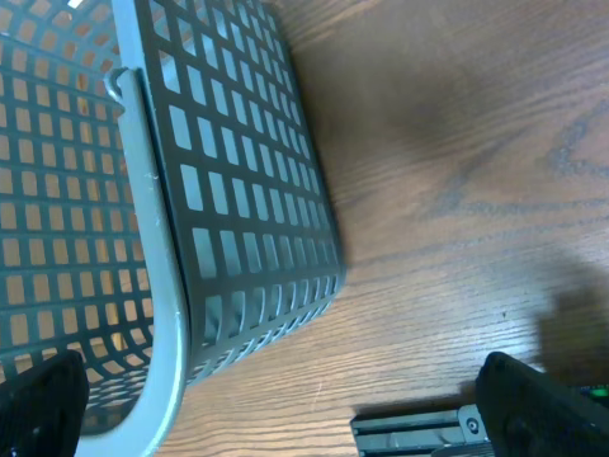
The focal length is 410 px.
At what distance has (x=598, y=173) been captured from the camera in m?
0.325

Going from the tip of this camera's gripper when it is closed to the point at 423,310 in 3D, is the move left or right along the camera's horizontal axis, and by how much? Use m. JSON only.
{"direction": "right", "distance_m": 0.114}

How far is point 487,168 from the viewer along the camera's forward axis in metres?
0.362

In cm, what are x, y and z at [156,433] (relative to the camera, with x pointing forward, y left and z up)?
(15.7, 5.8, -8.0)

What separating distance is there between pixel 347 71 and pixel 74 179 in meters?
0.292

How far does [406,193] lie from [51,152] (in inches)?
13.13

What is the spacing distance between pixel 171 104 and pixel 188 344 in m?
0.118

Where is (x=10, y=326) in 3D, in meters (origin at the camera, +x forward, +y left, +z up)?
(0.282, 0.213, -0.071)

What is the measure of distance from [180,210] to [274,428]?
359mm

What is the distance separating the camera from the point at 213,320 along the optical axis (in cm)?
18.1

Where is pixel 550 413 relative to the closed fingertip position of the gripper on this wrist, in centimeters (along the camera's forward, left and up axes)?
(-2.3, -4.8, 0.3)

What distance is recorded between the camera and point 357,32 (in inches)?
16.75

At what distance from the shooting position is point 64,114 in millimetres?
394

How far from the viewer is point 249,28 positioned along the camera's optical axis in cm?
35.6

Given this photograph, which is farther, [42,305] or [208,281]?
[42,305]

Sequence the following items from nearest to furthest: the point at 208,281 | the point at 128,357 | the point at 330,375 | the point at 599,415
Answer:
the point at 599,415 < the point at 208,281 < the point at 128,357 < the point at 330,375

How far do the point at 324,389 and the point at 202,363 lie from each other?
282mm

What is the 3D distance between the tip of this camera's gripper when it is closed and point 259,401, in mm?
405

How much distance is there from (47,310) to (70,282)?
32 millimetres

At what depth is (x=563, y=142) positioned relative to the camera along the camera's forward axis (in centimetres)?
33.6

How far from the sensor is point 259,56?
0.357 meters

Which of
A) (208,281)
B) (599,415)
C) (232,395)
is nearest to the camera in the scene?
(599,415)

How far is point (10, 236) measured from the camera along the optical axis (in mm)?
303

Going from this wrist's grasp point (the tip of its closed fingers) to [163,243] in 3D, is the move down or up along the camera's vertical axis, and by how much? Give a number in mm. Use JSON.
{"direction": "up", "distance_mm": 28}

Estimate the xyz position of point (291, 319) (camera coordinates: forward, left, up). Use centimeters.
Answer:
(27.4, 0.9, -6.0)

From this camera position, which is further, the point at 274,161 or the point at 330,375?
the point at 330,375

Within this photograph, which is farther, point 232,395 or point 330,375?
point 232,395
